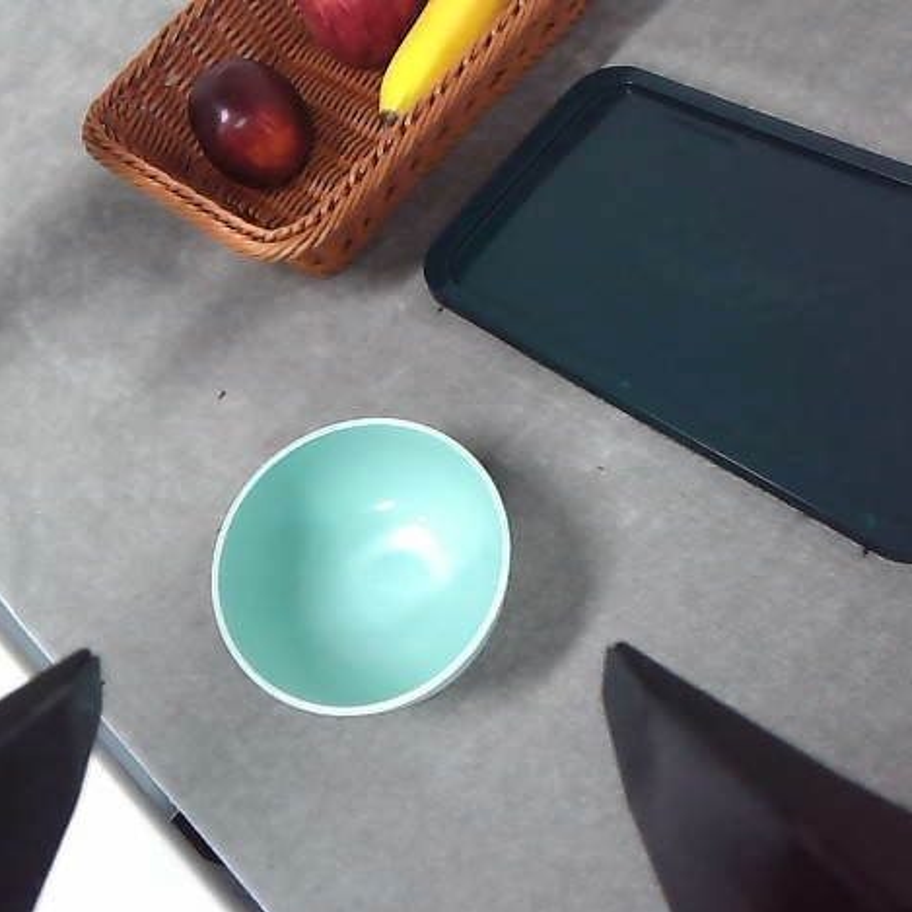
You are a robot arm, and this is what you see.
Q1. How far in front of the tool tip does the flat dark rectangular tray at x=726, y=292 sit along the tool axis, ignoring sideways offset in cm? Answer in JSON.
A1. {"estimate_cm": 29.1}

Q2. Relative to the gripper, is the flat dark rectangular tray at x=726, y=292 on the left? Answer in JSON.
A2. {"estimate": false}

